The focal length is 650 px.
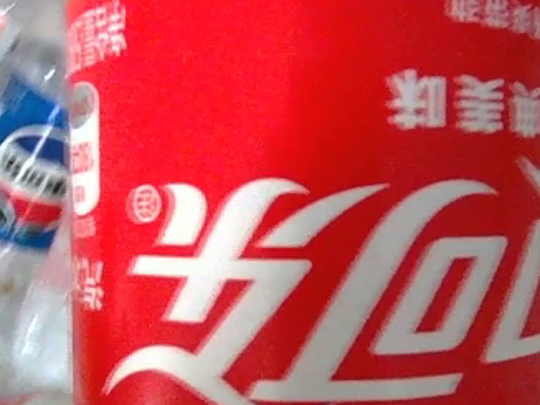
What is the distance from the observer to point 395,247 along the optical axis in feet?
0.18

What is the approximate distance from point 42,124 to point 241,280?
27.5 centimetres

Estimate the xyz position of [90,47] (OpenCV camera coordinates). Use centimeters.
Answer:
(-1.7, -1.5, 6.4)

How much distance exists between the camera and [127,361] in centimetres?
5.9

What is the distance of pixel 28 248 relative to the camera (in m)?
0.33

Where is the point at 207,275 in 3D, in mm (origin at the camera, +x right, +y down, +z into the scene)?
(-5, 6, 55)

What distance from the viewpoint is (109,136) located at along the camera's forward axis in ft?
0.20

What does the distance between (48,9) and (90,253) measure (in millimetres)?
320

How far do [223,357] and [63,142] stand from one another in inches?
10.80

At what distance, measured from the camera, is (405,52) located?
2.15 inches

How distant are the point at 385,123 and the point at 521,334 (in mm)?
25

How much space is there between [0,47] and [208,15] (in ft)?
1.04

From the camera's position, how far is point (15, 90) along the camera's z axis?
30.9cm

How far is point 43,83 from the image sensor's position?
30.6cm

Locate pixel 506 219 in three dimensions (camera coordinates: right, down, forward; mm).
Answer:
(22, 2, 58)

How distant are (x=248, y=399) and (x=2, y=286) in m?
0.34

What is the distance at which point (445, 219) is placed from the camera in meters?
0.06

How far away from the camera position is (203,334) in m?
0.06
